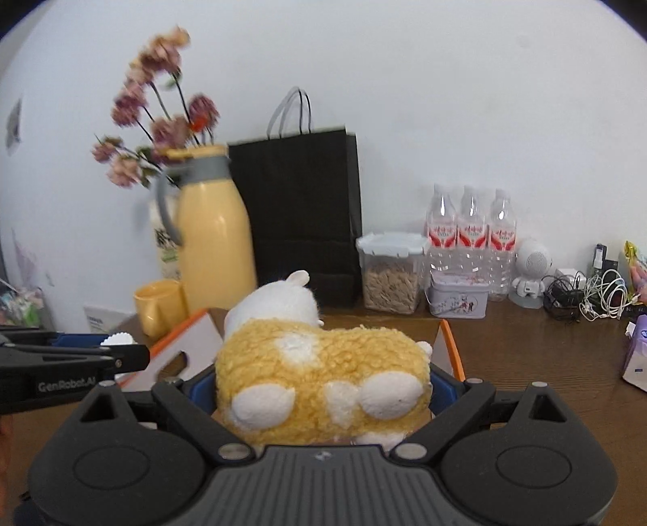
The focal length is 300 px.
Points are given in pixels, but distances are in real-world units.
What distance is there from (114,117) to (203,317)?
50.1 centimetres

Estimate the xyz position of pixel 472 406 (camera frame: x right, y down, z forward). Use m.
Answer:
(0.041, 0.032, 0.072)

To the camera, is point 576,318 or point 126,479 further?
point 576,318

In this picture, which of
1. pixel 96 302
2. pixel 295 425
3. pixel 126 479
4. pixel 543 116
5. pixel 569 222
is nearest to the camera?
pixel 126 479

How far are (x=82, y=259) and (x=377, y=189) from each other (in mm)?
1159

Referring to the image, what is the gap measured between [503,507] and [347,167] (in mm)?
497

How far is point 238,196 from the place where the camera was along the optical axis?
471 mm

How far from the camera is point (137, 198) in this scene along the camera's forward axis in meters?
0.75

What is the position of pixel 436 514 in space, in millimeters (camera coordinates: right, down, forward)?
(18, 37, 37)

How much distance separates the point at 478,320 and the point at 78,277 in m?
1.44

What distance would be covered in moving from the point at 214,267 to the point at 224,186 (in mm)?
133

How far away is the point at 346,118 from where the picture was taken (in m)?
0.54

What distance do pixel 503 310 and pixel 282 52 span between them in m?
0.71

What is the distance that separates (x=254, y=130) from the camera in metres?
0.59

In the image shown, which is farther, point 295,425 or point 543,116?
point 543,116

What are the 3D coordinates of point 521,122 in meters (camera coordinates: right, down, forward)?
(0.398, -0.341, 0.437)

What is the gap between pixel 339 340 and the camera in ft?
0.36

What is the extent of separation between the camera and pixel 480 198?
0.51 m

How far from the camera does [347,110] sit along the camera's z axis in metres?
0.53

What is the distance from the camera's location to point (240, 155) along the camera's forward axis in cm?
53.0

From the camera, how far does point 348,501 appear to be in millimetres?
42

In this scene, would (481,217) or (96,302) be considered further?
(96,302)

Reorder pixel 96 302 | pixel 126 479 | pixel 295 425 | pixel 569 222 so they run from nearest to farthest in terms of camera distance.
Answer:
pixel 126 479, pixel 295 425, pixel 569 222, pixel 96 302
